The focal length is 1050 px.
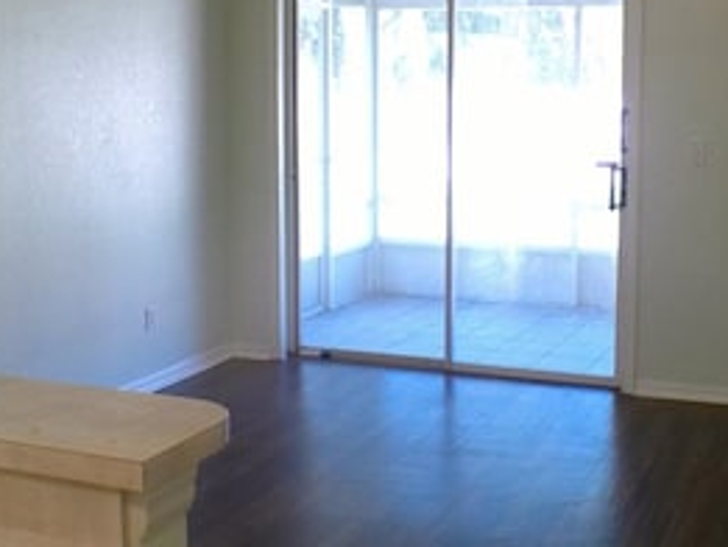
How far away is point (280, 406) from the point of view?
505cm

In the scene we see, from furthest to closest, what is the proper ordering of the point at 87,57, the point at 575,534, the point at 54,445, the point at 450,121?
1. the point at 450,121
2. the point at 87,57
3. the point at 575,534
4. the point at 54,445

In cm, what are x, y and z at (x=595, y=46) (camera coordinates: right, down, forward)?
(116, -114, 515)

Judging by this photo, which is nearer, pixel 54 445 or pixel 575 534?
pixel 54 445

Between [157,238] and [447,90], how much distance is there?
5.53 feet

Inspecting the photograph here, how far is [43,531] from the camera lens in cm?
145

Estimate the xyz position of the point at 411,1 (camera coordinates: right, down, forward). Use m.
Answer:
(0.26, -1.46, 5.52)

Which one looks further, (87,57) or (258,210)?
(258,210)

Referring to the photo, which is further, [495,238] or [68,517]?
[495,238]

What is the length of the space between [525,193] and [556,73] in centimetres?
64

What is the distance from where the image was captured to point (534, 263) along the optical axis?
562cm

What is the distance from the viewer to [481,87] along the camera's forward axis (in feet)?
17.8

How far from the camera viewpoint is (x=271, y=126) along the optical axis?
5707 mm

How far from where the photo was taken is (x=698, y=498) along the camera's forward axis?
3916 millimetres

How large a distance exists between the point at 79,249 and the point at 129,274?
43 cm

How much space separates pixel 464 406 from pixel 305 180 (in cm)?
163

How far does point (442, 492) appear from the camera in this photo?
398 centimetres

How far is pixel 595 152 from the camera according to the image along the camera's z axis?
5222 mm

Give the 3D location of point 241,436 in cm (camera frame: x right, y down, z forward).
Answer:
(-53, 70, 462)

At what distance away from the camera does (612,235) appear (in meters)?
5.32

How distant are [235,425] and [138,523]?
3.42 metres

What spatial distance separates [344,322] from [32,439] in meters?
4.68

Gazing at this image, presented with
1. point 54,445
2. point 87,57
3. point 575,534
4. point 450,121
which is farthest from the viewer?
point 450,121
